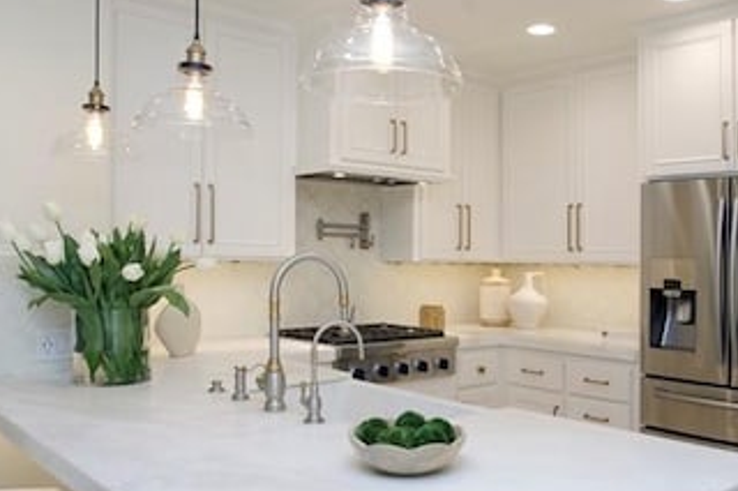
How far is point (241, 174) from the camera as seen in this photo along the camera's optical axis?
3659 mm

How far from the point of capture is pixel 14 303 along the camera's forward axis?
2799 millimetres

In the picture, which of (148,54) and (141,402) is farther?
(148,54)

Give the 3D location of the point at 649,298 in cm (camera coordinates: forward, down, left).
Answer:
(349, 24, -126)

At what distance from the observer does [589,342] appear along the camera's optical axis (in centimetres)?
398

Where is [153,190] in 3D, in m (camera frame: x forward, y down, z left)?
(3.36, -0.22, 0.87)

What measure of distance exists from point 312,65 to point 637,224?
8.88 ft

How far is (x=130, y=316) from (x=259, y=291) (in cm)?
156

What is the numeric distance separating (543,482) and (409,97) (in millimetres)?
1138

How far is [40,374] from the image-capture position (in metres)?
2.82

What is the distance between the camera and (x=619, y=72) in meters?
4.17

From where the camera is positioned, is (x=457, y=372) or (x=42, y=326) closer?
(x=42, y=326)

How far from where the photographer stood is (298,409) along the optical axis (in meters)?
2.21

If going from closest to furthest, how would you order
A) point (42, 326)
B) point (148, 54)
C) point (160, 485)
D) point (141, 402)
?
1. point (160, 485)
2. point (141, 402)
3. point (42, 326)
4. point (148, 54)

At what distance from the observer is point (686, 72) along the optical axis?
3509mm

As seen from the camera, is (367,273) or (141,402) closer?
(141,402)

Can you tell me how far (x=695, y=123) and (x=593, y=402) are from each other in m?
1.39

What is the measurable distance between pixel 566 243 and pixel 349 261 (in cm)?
122

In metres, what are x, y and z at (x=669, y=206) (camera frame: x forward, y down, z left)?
(3.44, -0.17, -1.32)

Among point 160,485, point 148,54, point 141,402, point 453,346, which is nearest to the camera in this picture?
point 160,485

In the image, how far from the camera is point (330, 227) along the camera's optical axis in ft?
14.6

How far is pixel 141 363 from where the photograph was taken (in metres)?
2.63

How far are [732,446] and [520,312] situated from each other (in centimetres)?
167
